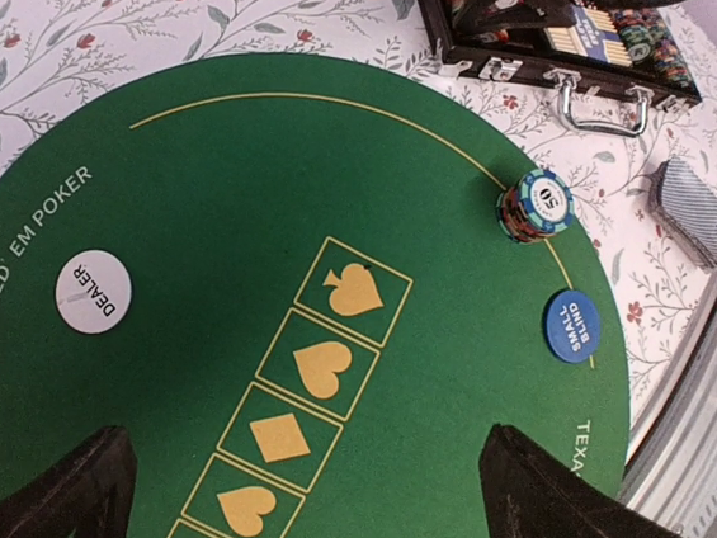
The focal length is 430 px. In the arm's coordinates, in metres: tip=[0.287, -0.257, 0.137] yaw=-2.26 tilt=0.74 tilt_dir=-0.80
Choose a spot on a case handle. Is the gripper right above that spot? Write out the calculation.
Case handle: pixel (566, 80)
Spot straight below the gripper: (284, 404)
Error right in the image ~ 0.204 m
Error up in the image ~ 0.212 m
Image right, in the arm's axes = (cos(yaw), sin(yaw)) = (cos(-2.26), sin(-2.26)) = (-0.636, -0.772)
Image up, in the arm's axes = (-sin(yaw), cos(yaw)) = (0.772, -0.636)
Move = error right * image right + error up * image up = 0.204 * (-0.636, -0.772) + 0.212 * (0.772, -0.636) = (0.034, -0.292) m
Goal = tip + move = (0.287, -0.257) + (0.034, -0.292) = (0.321, -0.549) m
Distance to move = sqrt(0.034**2 + (-0.292)**2) = 0.294 m
Lined up (within 0.02 m)? 0.294 >= 0.02, so no
